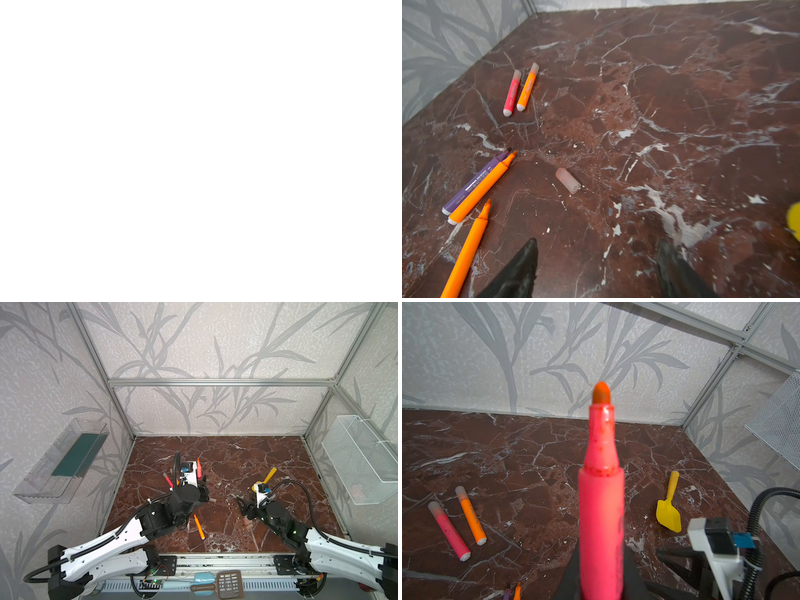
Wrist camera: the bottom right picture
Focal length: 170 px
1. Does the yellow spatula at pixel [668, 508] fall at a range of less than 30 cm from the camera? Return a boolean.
false
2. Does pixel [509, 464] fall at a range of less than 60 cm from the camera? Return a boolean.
true
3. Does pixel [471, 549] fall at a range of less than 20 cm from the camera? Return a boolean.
false
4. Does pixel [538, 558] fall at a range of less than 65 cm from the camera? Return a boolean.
true
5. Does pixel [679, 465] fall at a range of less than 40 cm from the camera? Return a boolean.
false
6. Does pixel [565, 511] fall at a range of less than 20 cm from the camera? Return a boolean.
false
